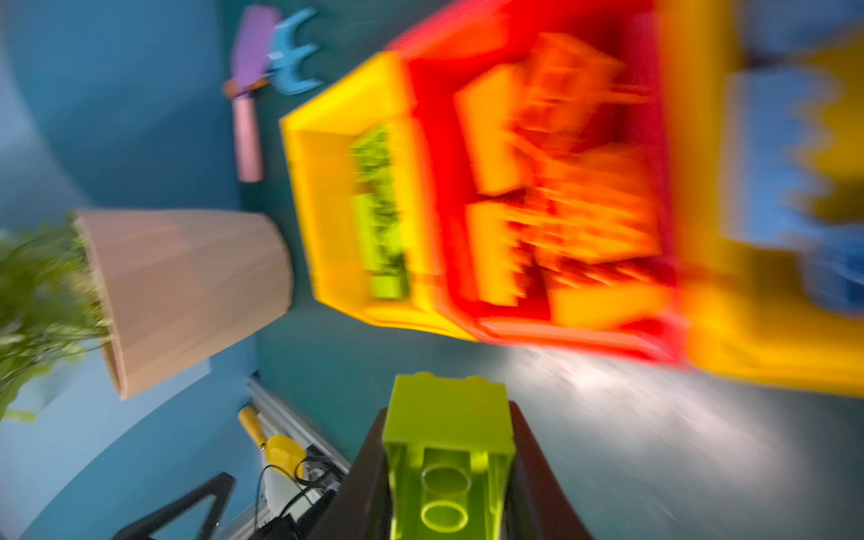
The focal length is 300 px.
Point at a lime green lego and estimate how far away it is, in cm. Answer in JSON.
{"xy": [448, 428], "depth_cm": 6.8}
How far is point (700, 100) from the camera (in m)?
0.100
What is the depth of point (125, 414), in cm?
47.7
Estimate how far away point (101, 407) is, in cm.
45.3
